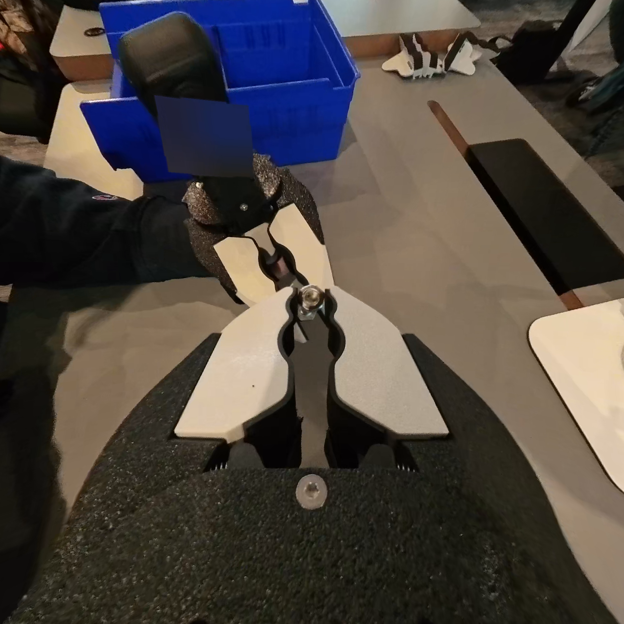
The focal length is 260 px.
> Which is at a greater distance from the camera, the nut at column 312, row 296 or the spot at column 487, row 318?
The spot at column 487, row 318
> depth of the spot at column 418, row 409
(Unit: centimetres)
6.8 centimetres
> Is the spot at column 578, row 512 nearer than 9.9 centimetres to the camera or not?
No
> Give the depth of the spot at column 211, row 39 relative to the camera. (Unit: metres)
0.373 metres
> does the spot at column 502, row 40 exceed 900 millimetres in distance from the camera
Yes
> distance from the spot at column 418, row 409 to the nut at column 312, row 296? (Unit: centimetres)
8.1 centimetres
